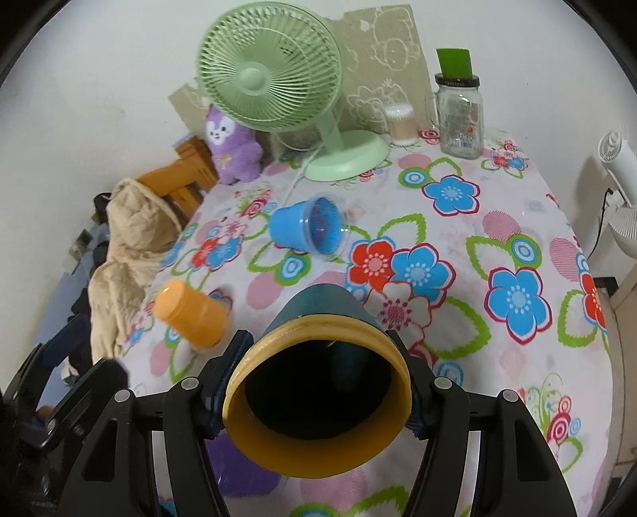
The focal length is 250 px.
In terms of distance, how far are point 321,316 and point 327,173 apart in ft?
1.220

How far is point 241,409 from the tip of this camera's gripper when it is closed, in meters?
0.058

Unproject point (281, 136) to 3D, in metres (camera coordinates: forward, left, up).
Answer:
(0.526, 0.086, 0.331)

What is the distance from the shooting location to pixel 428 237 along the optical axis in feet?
0.874

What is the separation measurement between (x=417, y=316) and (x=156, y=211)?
832mm

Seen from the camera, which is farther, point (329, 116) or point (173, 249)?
point (173, 249)

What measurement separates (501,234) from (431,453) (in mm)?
279

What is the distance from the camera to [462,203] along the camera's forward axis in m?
0.276

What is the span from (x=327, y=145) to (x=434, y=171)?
0.198m

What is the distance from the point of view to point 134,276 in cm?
59.1

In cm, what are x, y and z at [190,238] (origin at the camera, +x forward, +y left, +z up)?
(46.8, 26.7, 7.1)

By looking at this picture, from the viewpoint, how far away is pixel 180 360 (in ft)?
0.939

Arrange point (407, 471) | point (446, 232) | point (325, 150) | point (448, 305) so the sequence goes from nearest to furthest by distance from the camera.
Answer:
point (407, 471) → point (448, 305) → point (446, 232) → point (325, 150)

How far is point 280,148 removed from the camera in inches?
21.72

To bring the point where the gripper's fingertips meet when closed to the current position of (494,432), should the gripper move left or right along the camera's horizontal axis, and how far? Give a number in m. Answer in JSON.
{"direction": "right", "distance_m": 0.058}

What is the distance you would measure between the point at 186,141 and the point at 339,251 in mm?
540

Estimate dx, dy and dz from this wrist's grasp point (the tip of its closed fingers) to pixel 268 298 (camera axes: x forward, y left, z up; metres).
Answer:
(0.168, 0.061, 0.004)

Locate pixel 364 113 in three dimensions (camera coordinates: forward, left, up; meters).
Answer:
(0.439, -0.101, 0.339)

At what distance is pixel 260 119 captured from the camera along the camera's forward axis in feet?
1.001

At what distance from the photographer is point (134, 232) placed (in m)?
0.598

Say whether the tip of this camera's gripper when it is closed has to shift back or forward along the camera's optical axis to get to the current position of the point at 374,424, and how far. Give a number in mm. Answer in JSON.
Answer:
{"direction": "back", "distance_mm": 37}

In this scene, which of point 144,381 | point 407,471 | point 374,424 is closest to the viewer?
point 374,424

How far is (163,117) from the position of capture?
0.490m

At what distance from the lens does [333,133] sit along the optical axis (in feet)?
1.274

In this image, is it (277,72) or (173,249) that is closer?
(277,72)

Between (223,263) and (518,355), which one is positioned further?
(223,263)

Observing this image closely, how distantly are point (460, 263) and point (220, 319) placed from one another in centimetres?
28.3
